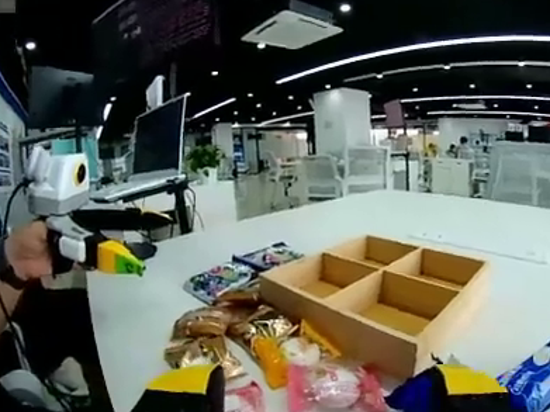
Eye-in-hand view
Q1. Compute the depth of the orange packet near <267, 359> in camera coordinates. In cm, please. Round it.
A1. 23 cm.

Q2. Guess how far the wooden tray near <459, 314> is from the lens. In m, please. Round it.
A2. 0.23 m.

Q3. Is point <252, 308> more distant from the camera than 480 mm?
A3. No.

